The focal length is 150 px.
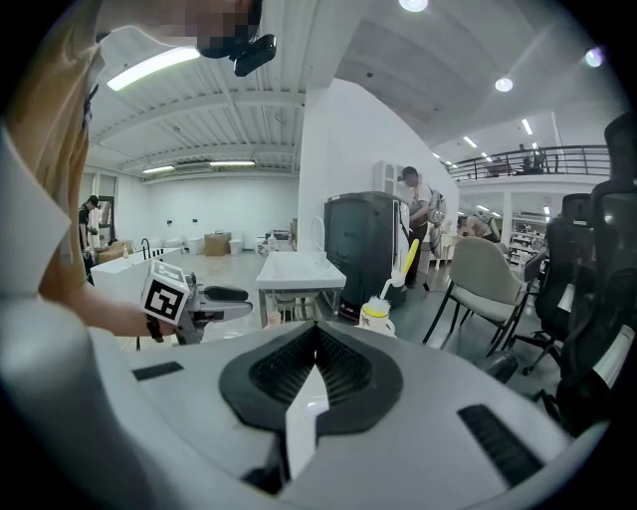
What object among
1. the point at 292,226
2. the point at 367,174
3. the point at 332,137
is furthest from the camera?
the point at 292,226

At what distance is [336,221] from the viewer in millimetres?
1297

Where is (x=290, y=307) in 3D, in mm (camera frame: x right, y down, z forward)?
(-295, 607, 1499)

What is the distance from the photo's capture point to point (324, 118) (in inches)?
49.95

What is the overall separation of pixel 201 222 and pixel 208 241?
3.048 ft

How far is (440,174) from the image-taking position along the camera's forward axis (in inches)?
101.86

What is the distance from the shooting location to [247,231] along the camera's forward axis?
14.775ft

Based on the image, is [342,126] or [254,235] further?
[254,235]

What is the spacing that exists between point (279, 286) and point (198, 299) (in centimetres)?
53.6

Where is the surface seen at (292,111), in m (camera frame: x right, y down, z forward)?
(-0.412, -2.179, 1.853)

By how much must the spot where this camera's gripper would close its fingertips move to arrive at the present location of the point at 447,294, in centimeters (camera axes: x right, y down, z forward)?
(87.8, 25.2, 70.2)

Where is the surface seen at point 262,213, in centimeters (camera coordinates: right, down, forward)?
(-175.5, -111.7, 447.8)

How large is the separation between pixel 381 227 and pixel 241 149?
3.530 m

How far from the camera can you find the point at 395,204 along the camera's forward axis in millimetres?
1105

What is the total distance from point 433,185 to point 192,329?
382.6 cm

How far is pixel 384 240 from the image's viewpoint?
3.676 feet

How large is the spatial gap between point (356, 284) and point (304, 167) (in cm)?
117.2

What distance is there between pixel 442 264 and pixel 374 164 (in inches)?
105.79

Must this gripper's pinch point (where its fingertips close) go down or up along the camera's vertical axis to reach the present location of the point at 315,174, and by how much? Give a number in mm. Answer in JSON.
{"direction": "up", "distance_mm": 780}

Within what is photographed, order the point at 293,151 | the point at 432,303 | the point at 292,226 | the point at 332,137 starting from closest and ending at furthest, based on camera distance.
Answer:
the point at 432,303
the point at 332,137
the point at 292,226
the point at 293,151

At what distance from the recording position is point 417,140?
92.83 inches

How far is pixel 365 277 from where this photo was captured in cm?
111.3

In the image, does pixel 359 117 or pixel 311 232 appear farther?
pixel 359 117

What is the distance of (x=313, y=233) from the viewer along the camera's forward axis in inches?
58.14

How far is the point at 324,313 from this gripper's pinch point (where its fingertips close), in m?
1.166

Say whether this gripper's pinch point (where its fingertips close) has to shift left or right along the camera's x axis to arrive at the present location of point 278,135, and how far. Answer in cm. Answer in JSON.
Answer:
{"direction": "left", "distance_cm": 81.9}

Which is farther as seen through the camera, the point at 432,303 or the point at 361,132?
the point at 361,132
